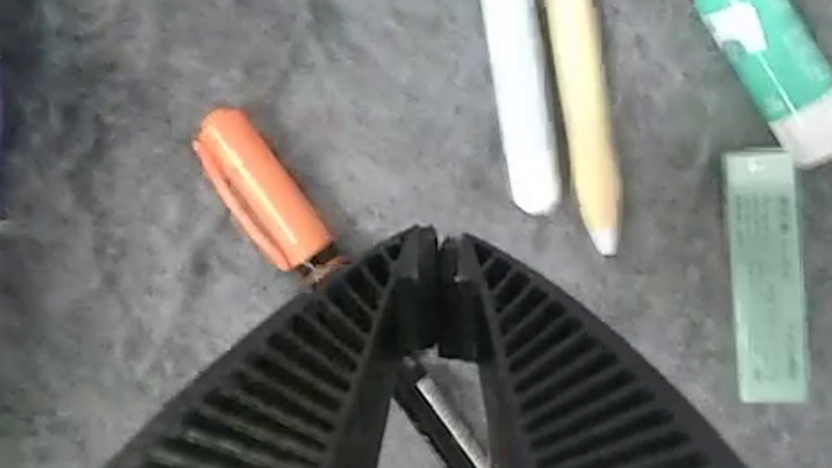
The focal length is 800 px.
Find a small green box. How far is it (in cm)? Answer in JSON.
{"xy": [763, 220], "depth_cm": 19.8}
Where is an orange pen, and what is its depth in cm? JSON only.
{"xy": [243, 167], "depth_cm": 19.0}
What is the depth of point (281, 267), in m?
0.192
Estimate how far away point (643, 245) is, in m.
0.203
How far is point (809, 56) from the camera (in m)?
0.191
